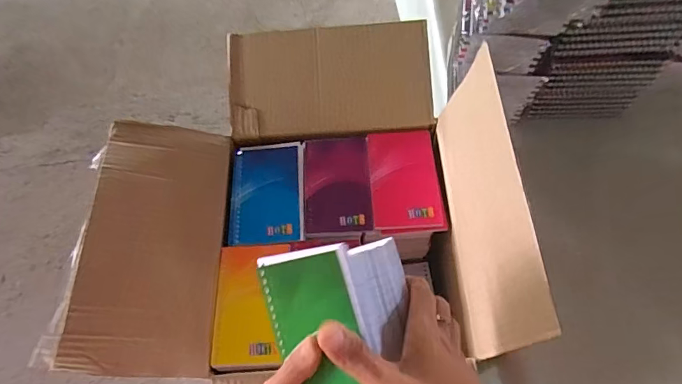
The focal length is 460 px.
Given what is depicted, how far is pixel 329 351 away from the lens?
0.867ft

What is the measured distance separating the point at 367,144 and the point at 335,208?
98 millimetres

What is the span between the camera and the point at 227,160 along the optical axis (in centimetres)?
57.9

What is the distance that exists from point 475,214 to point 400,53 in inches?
9.71

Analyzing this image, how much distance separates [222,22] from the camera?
5.840 feet

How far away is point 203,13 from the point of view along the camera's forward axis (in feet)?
5.892

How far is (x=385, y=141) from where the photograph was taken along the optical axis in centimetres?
58.6

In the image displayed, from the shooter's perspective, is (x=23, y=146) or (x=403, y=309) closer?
(x=403, y=309)

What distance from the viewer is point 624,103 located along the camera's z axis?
0.581m

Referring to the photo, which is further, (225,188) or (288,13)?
(288,13)

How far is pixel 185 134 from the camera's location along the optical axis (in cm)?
55.0

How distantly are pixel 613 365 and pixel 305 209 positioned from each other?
0.375 metres

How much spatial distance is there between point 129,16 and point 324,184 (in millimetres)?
1573

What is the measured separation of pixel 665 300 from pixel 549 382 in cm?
15.9

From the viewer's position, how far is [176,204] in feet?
1.677

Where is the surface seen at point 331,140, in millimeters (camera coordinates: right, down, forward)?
(-13, -68, 592)

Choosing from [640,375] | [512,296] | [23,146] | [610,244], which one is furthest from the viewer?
[23,146]

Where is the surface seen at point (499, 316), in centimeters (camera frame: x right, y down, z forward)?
(14.9, 11.7, 42.8)

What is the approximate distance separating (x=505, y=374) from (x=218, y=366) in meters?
0.308

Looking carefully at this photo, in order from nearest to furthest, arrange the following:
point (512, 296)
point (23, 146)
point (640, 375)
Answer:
point (512, 296)
point (640, 375)
point (23, 146)

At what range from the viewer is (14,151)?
150.4 cm

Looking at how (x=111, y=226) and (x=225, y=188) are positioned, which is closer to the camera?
(x=111, y=226)

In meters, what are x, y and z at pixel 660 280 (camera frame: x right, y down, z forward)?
(0.357, 0.098, 0.508)
